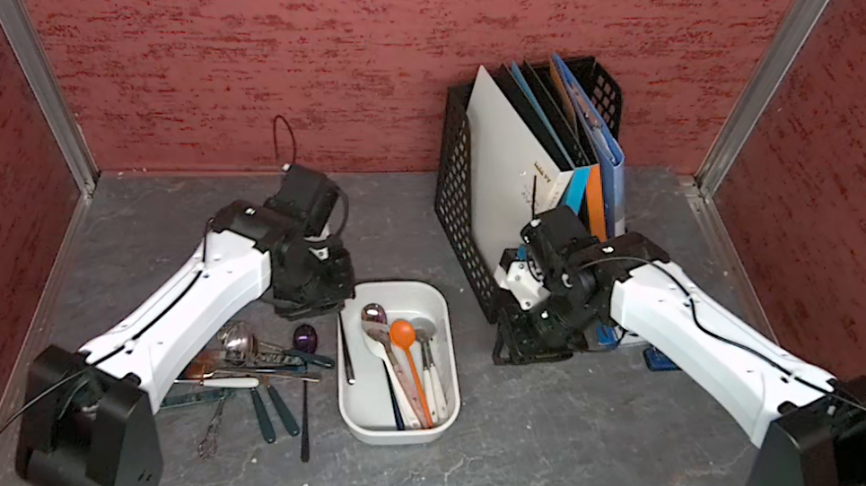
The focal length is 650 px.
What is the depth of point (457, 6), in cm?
98.9
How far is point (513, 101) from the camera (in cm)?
90.2
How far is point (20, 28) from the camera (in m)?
0.995
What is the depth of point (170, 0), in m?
0.993
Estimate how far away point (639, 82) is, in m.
1.096
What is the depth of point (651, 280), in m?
0.586
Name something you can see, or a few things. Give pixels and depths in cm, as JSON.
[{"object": "orange spoon", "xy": [402, 333], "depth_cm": 99.6}, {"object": "steel spoon white handle", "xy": [424, 327], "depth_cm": 101.0}, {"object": "dark blue handled spoon", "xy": [373, 315], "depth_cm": 101.4}, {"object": "ornate silver spoon", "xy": [207, 447], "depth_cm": 89.7}, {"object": "orange folder", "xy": [596, 188], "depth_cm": 87.4}, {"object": "blue folder", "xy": [613, 160], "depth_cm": 84.6}]
